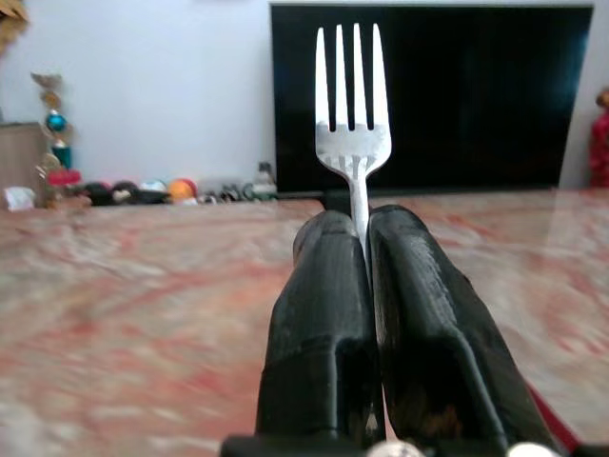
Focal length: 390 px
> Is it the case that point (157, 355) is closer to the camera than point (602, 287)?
yes
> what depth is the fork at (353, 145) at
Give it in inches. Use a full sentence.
The camera is separated from the fork at (353, 145) by 4.5 inches.
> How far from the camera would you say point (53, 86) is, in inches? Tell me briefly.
The photo places point (53, 86) at a depth of 52.2 inches.
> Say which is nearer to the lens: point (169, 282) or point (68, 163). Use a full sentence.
Point (169, 282) and point (68, 163) differ in depth, and the closer of them is point (169, 282).
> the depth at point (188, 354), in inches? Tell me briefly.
Point (188, 354) has a depth from the camera of 14.8 inches.
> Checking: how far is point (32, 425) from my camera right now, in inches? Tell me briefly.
Point (32, 425) sits 11.6 inches from the camera.
